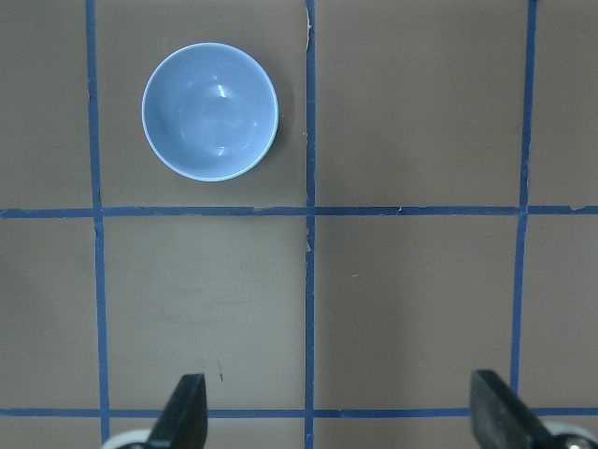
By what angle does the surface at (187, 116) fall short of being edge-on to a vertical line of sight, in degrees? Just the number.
71

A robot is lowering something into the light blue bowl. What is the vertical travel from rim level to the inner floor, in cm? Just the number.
4.7

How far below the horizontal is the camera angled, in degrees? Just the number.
86

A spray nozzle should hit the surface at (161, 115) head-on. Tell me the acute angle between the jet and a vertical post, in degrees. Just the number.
62

